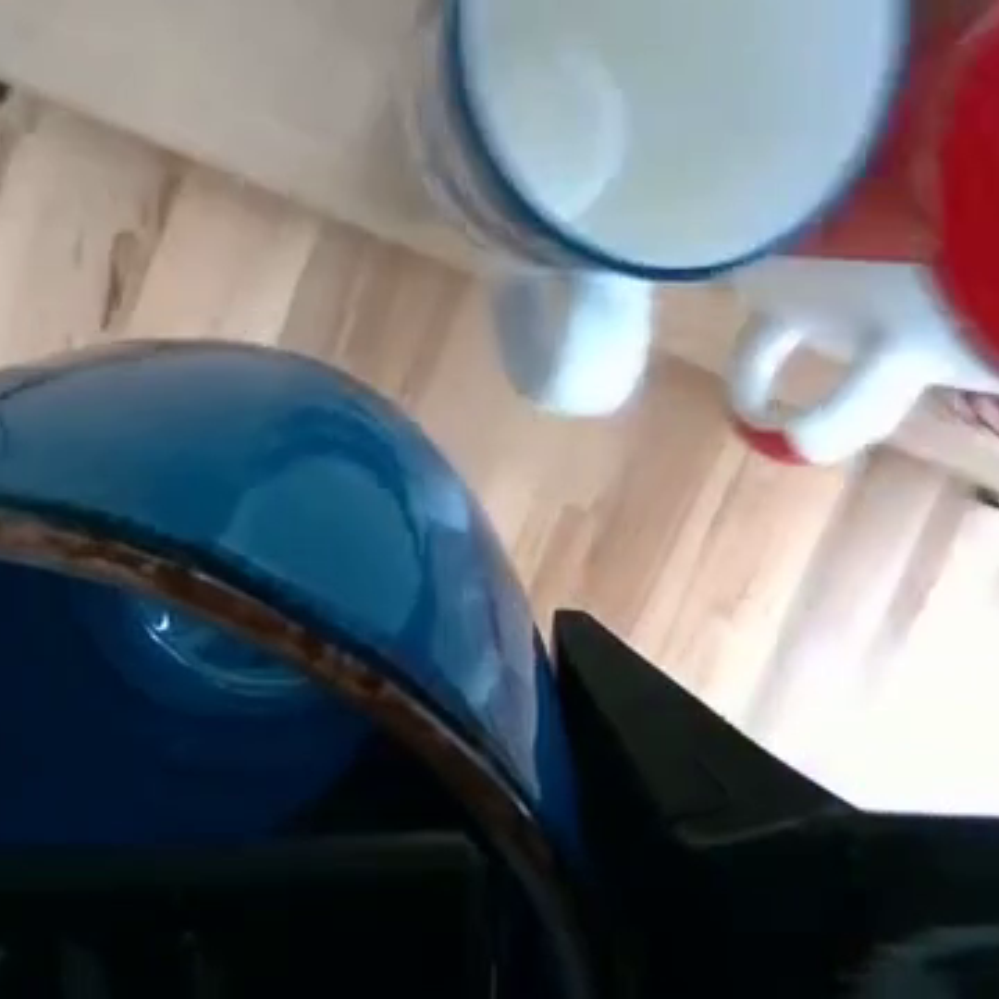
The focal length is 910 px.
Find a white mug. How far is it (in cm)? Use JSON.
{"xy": [856, 309], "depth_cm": 19.8}
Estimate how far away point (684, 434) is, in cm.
33.6
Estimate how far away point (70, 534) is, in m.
0.060
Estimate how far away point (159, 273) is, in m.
0.286
